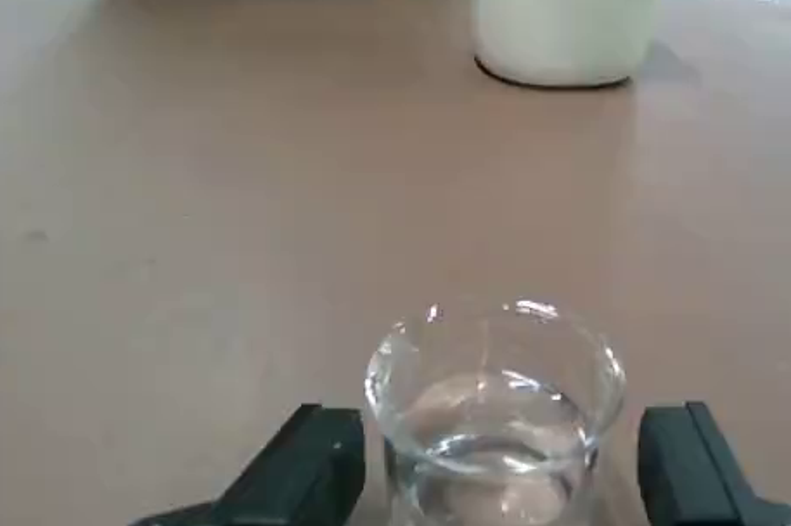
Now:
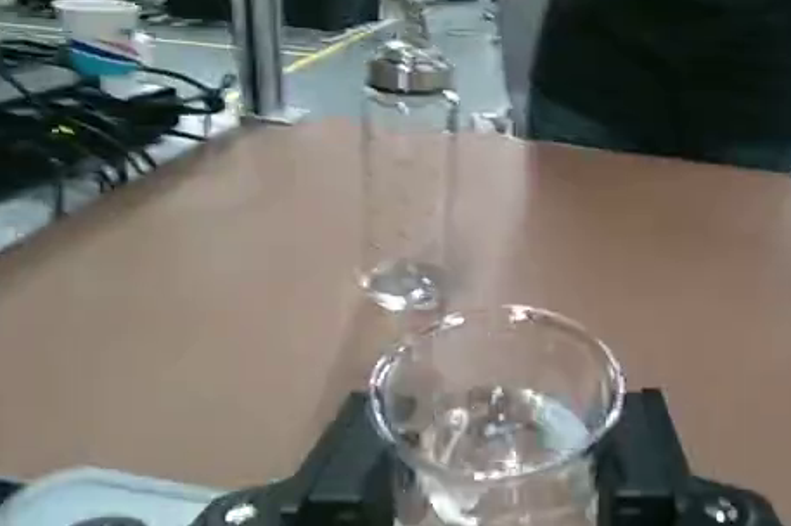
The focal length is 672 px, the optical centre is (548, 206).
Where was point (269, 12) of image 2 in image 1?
out of view
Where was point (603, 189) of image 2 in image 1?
[195, 14]
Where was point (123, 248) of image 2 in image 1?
out of view
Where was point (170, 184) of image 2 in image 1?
out of view
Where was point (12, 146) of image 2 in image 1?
out of view
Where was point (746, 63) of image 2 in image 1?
out of view
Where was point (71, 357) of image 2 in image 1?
out of view
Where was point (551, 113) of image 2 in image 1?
out of view
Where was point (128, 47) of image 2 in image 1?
out of view
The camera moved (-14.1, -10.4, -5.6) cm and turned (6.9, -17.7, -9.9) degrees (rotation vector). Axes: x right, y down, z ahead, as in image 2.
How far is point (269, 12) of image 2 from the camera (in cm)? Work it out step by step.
Match in image 1: out of view, so can't triangulate
Estimated depth ≈ 75.7 cm
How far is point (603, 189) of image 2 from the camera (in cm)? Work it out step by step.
Match in image 1: (195, 14)
Lens distortion: small
Corrected for the turn = (195, 14) rotated by (-6.9, 17.7, 9.9) degrees = (461, 79)
Parallax in x = 461 - 603 = -142 px
Pixels from centre = 461 - 548 = -87 px
Depth = (focal length · move right - pixels from centre · move ahead) / parallax = (672 · (-14.1) - (-87) · (-5.6)) / (-142) = (-9475.2 - 487.2) / (-142) = -9962.4 / (-142) = 70.2 cm
